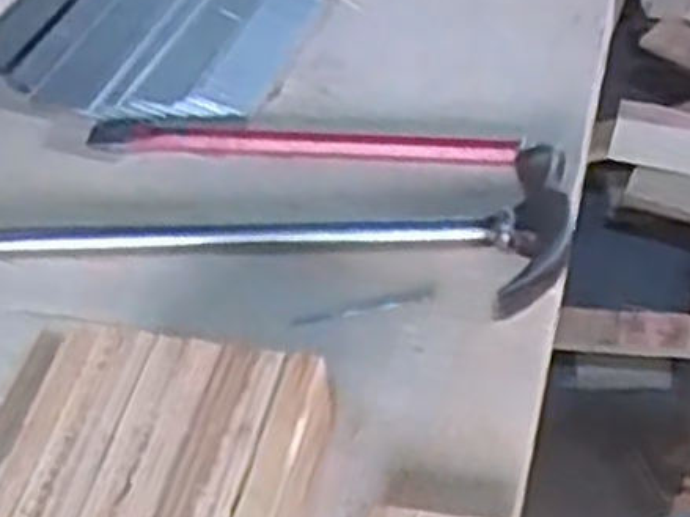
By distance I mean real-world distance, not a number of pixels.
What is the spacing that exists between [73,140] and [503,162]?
0.792ft

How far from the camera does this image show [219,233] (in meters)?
0.595

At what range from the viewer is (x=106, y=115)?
0.676m

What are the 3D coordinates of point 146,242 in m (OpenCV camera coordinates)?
(-0.098, -0.007, 0.599)

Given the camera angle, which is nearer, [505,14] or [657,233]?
[505,14]

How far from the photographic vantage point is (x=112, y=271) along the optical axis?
0.595m

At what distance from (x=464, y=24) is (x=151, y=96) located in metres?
0.191

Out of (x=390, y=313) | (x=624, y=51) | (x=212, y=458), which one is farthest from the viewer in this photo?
(x=624, y=51)

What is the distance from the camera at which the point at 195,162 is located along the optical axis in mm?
646

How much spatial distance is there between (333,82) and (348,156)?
2.67 inches

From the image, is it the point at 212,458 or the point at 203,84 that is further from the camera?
the point at 203,84

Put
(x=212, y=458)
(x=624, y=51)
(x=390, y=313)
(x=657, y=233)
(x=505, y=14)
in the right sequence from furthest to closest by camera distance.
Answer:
(x=624, y=51)
(x=657, y=233)
(x=505, y=14)
(x=390, y=313)
(x=212, y=458)

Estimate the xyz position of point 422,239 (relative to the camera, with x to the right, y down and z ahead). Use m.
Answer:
(0.038, -0.009, 0.572)

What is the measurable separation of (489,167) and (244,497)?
251 mm

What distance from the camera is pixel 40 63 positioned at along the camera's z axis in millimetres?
721

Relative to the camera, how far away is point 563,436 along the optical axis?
122.7 cm

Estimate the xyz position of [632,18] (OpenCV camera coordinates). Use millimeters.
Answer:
(397, -333, 1596)

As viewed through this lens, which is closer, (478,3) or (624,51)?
(478,3)

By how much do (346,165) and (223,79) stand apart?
0.102 meters

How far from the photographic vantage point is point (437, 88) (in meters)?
0.671

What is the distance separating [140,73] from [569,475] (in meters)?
0.709

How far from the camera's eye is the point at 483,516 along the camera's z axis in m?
0.470

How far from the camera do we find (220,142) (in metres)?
0.648
